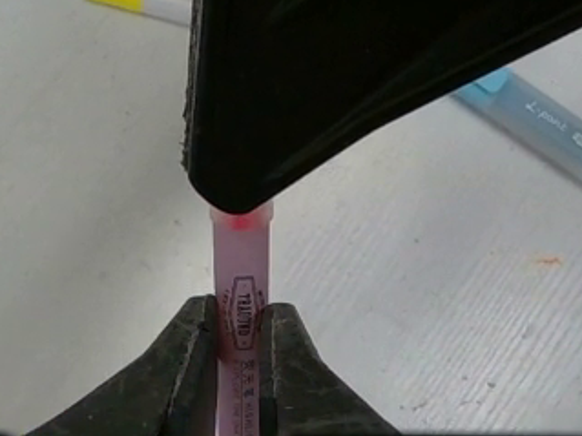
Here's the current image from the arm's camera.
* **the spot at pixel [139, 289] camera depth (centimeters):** 32.2
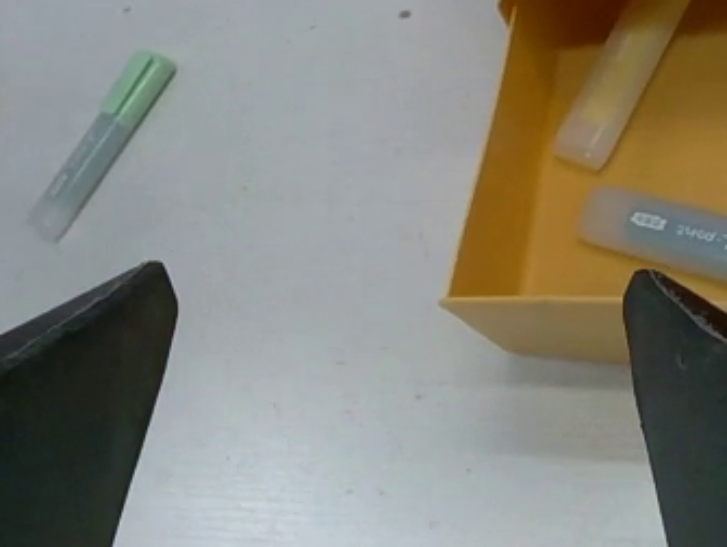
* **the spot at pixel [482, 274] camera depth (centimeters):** 29.8
